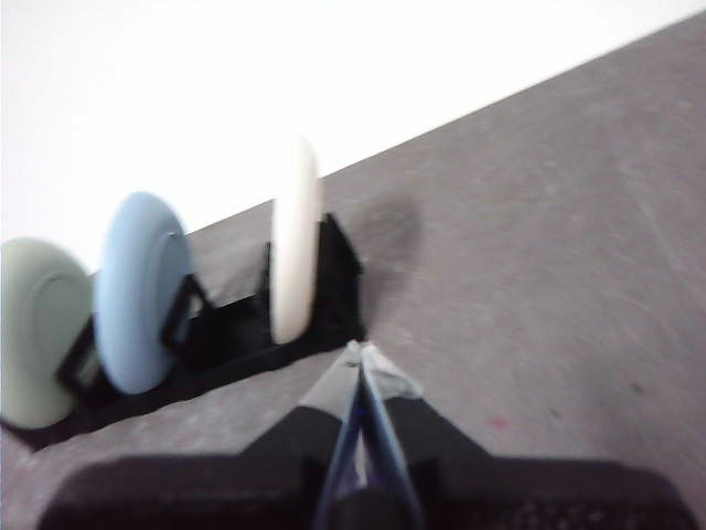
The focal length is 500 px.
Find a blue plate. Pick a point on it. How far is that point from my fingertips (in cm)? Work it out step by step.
Where the fingertips would meet: pixel (361, 359), depth ≈ 13.4 cm
Blue plate: pixel (146, 265), depth ≈ 43.0 cm
Ahead = object depth - fingertip depth = 43.0 - 13.4 = 29.6 cm
Right of the fingertips ≈ -18.6 cm
Down from the fingertips ≈ -2.4 cm
Distance = √(ahead² + right² + down²) = √(29.6² + (-18.6)² + (-2.4)²) = 35.0 cm
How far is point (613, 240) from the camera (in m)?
0.42
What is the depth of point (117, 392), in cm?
53.8
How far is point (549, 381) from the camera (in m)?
0.34
